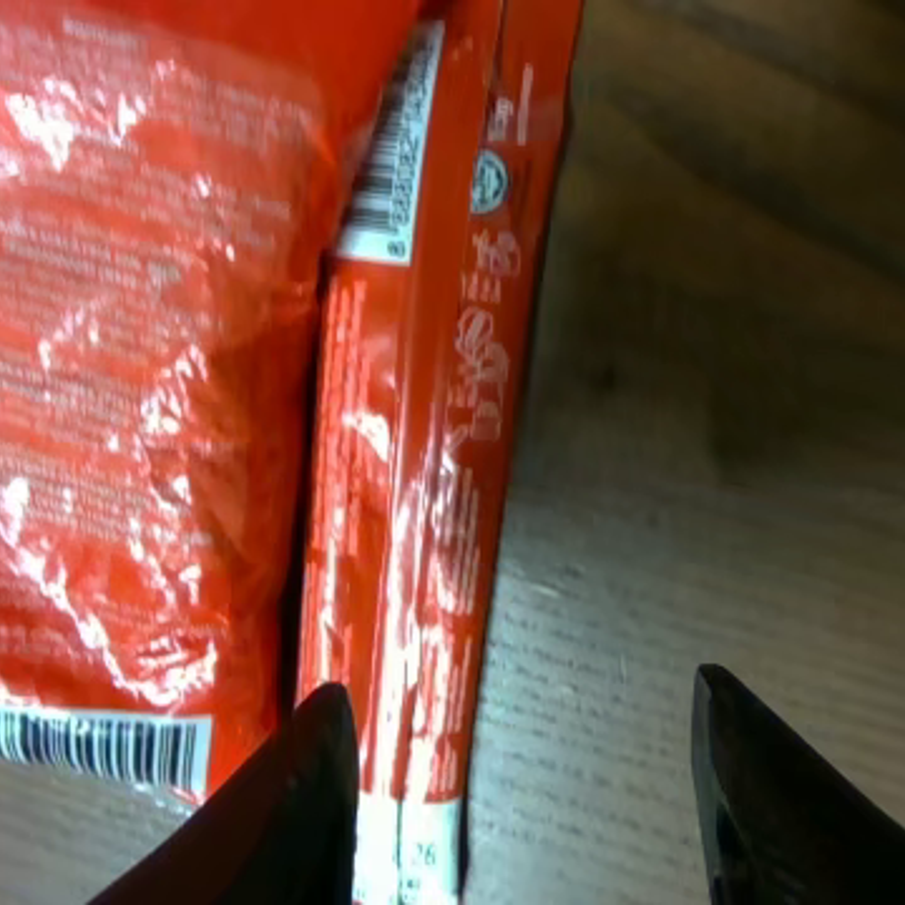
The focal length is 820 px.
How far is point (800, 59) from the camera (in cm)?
11.1
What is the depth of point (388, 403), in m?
0.107
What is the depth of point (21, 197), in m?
0.088
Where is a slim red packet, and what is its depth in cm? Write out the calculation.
Position in the image: (433, 453)
Endpoints: (315, 431), (509, 457)
Size in pixels = √((509 − 315)² + (457 − 431)²) = 196 px
Real size ≈ 2.7 cm
Depth = focal length × real size ÷ size in pixels = 820 × 2.7 ÷ 196 = 11.3 cm
